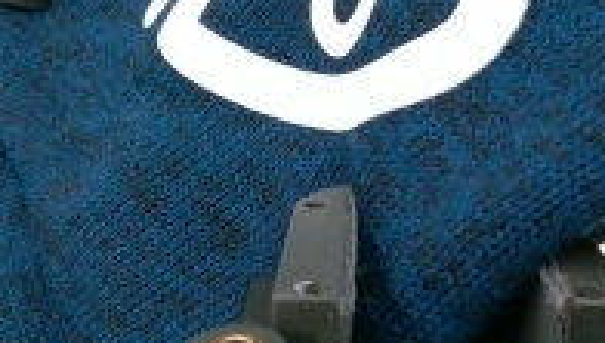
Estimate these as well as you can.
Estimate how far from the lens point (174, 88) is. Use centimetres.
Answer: 13.3 cm
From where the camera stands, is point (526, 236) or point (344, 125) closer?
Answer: point (526, 236)
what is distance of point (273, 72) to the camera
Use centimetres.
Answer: 11.6 cm
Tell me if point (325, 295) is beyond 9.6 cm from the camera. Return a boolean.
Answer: false
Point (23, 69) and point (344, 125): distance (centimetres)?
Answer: 10.8 cm
